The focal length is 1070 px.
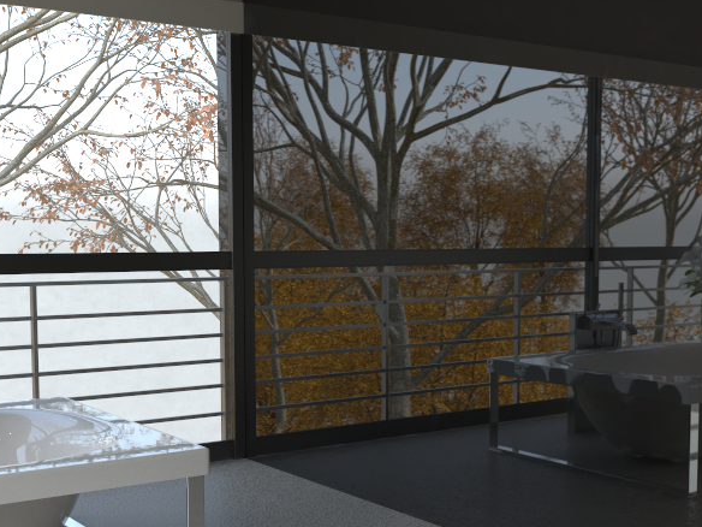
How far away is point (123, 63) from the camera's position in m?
7.28

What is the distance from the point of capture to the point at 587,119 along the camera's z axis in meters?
3.56

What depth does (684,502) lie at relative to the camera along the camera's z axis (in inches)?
128

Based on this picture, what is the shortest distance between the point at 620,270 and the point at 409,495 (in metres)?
1.48

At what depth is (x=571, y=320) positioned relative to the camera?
143 inches

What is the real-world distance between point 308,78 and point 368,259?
0.95 meters

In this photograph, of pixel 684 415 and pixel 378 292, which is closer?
pixel 684 415

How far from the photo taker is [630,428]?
342cm

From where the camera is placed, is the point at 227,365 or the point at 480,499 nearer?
the point at 480,499

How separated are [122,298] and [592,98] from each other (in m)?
4.21

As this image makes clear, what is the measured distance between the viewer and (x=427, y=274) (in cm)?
427

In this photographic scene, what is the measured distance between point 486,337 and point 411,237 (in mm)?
592

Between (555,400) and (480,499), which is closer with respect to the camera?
(555,400)

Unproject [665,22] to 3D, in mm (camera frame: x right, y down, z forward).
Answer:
(962, -736, 3294)

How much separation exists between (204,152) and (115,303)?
1.40 meters

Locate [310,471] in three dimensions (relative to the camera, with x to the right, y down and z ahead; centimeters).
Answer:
(-19, 99, 503)

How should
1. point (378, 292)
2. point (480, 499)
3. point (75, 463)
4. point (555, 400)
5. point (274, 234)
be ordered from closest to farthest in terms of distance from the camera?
1. point (75, 463)
2. point (555, 400)
3. point (480, 499)
4. point (378, 292)
5. point (274, 234)

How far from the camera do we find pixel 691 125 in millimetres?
3214

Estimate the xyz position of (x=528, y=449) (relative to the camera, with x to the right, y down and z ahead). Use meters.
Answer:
(0.64, 0.67, 3.80)

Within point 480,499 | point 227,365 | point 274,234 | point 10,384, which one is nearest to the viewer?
point 480,499

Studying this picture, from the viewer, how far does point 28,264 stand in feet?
16.1

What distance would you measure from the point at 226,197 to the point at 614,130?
6643 millimetres

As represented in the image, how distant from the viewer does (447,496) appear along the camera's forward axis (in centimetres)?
419
